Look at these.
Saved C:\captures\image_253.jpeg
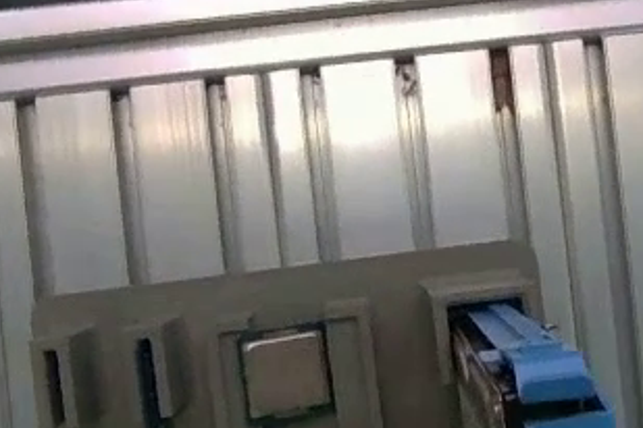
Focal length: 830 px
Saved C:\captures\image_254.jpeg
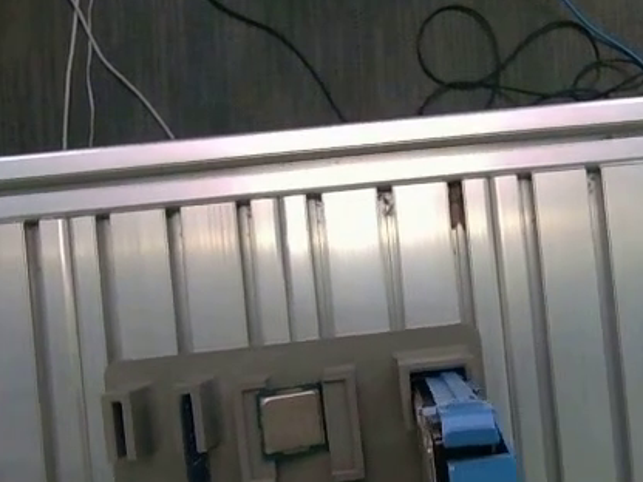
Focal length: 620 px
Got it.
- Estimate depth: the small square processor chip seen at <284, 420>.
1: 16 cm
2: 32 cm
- 2
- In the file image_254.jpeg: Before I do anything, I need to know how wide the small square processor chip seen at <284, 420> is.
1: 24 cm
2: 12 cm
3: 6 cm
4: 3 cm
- 4
